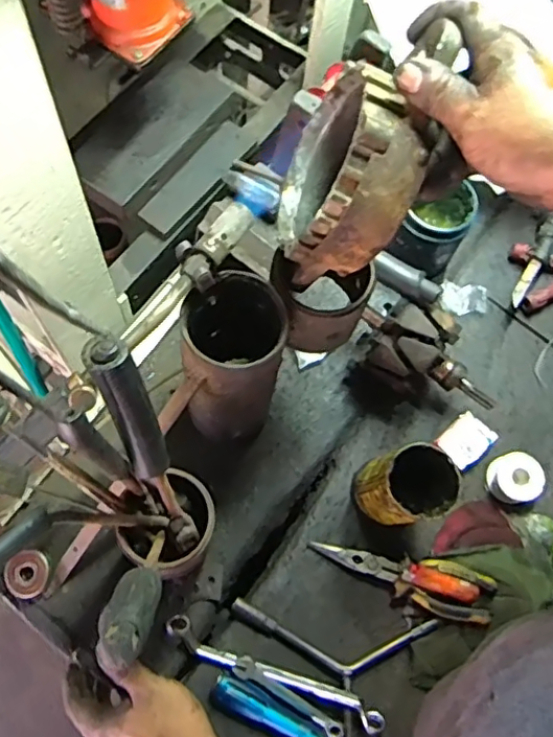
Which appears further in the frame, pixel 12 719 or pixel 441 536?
pixel 12 719

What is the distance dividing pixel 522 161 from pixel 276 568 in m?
0.471

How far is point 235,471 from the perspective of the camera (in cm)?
68.6

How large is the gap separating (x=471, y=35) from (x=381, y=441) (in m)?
0.442

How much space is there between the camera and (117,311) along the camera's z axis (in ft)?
3.171

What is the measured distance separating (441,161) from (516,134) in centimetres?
8.0

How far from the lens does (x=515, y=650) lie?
419 millimetres

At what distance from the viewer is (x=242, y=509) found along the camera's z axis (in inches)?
26.88

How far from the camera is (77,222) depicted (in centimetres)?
73.9

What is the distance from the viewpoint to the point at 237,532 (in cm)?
66.6

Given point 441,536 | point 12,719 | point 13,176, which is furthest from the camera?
point 12,719

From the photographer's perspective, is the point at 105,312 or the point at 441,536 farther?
the point at 105,312

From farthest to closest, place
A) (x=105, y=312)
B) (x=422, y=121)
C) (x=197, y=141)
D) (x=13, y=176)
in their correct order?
(x=197, y=141) → (x=105, y=312) → (x=13, y=176) → (x=422, y=121)

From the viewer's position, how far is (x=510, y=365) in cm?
76.4

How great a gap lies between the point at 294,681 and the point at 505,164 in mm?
499

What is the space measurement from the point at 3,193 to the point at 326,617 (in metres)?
0.544

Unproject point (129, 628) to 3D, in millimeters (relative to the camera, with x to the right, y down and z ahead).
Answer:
(-85, 150, 346)

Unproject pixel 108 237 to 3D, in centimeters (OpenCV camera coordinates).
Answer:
(-39.6, -30.7, 142.9)

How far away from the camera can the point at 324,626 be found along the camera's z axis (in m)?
0.643

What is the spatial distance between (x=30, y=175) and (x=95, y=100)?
58.80 inches

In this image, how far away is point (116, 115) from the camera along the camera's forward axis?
1.125 meters

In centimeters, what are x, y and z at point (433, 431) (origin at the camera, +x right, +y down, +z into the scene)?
(18.6, 7.5, 73.1)

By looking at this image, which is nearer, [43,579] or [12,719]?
[43,579]
